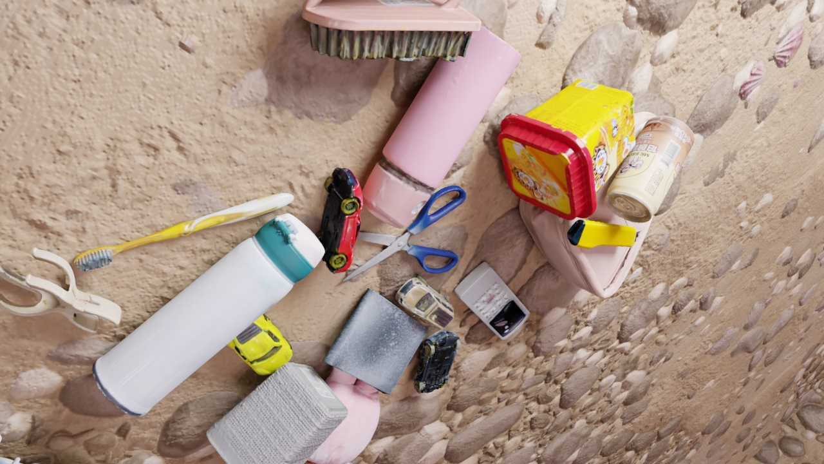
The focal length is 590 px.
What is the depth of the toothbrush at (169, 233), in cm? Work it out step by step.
Opposite edges: (73, 265), (294, 198)
Physical span across the line of sight ≈ 20.3 cm
Span in the image = √((294 − 73)² + (265 − 198)²) = 231 px
Depth = focal length × physical span ÷ span in the image = 590 × 20.3 ÷ 231 = 51.8 cm
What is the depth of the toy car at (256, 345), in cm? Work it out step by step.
Opposite edges: (246, 328), (279, 368)
Physical span across the line of sight ≈ 5.4 cm
Span in the image = √((279 − 246)² + (368 − 328)²) = 52 px
Depth = focal length × physical span ÷ span in the image = 590 × 5.4 ÷ 52 = 61.3 cm
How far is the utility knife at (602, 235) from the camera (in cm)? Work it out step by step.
Opposite edges: (567, 232), (636, 239)
Physical span across the line of sight ≈ 8.1 cm
Span in the image = √((636 − 567)² + (239 − 232)²) = 69 px
Depth = focal length × physical span ÷ span in the image = 590 × 8.1 ÷ 69 = 69.3 cm
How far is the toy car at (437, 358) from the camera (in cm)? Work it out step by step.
Opposite edges: (445, 330), (423, 393)
Physical span across the line of sight ≈ 8.9 cm
Span in the image = √((445 − 423)² + (393 − 330)²) = 67 px
Depth = focal length × physical span ÷ span in the image = 590 × 8.9 ÷ 67 = 78.4 cm
